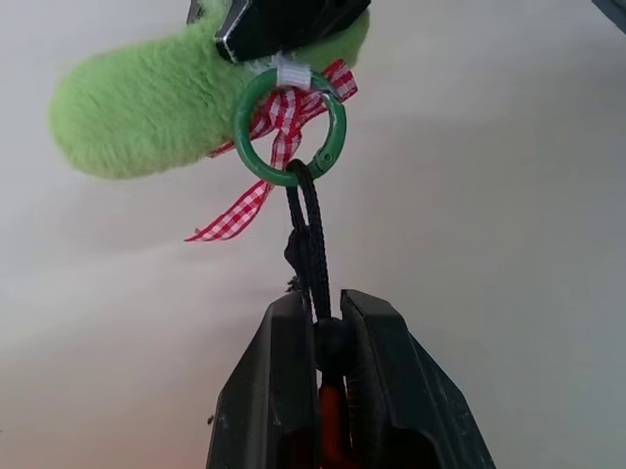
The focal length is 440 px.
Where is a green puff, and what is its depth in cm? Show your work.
Position in the image: (144, 108)
Edges: (59, 144), (244, 67)
Size in pixels = sqrt((244 - 59)^2 + (144 - 67)^2) = 200 px
Real size: about 4.8 cm
Depth = focal length * real size / size in pixels = 440 * 4.8 / 200 = 10.6 cm
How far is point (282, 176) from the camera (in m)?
0.108
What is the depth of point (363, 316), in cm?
8.1
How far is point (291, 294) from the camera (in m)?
0.093
